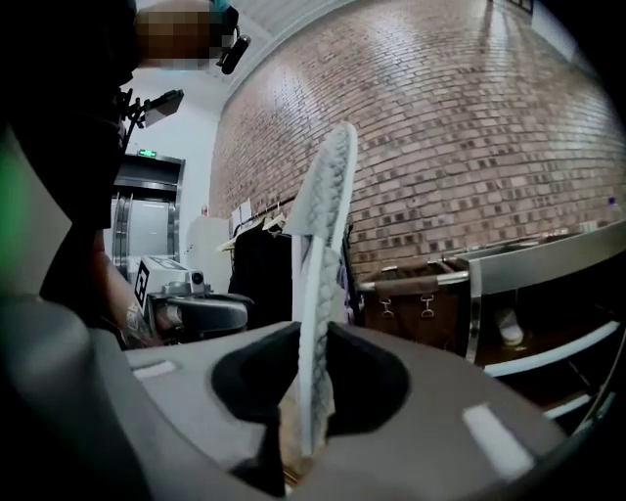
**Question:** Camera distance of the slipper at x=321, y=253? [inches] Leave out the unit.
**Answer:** 3.8

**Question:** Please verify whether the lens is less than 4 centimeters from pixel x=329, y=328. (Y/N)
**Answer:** N

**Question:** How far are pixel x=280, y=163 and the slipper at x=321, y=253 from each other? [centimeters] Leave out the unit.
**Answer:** 141.3

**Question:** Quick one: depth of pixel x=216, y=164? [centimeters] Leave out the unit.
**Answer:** 221.3

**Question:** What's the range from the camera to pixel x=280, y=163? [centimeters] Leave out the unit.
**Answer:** 122.1

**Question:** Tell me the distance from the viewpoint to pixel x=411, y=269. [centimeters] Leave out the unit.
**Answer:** 65.5

